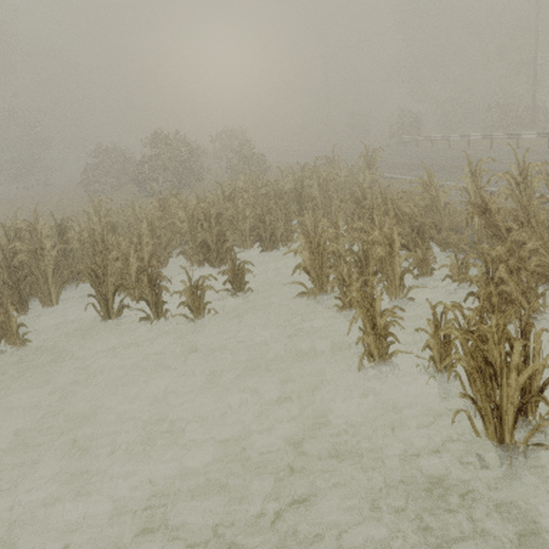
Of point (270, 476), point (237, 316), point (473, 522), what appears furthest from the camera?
point (237, 316)

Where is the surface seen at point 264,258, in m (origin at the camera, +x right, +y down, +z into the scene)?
(-0.22, -0.50, 12.62)

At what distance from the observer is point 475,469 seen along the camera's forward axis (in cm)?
481

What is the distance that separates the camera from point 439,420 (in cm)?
560

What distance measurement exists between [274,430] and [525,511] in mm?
2914

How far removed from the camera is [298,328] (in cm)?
874

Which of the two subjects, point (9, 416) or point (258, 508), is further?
point (9, 416)

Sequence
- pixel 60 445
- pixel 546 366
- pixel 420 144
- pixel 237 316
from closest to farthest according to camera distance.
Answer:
pixel 546 366 → pixel 60 445 → pixel 237 316 → pixel 420 144

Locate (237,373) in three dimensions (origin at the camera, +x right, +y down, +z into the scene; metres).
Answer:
(-0.54, 1.50, 7.65)

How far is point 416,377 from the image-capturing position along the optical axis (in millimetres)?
6516

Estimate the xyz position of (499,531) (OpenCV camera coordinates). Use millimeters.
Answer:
(1979, 2197, 4149)

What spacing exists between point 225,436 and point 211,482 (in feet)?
2.47

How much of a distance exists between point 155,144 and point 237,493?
71.6 ft

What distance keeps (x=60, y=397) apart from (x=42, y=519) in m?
2.44

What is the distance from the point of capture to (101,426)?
6.94 m

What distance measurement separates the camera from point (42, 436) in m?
6.93

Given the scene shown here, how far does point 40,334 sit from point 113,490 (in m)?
5.24

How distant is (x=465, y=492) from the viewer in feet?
15.1

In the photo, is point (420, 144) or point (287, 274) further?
point (420, 144)

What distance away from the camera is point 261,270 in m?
11.9

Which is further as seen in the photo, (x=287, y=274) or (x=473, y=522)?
(x=287, y=274)
